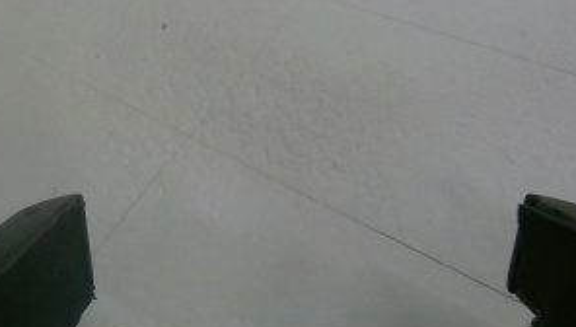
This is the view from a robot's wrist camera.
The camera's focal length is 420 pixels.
(1) Depth of the point at (452,127) from the viewer, in millimetres? Just the number.
Solution: 163
(2) Using depth, how far is the point at (224,211) from the point at (197,174), in millimetres? Just the number.
Solution: 19
(3) Along the viewing direction, how far away is the point at (129,88), in millimetres? Just the number.
Solution: 181
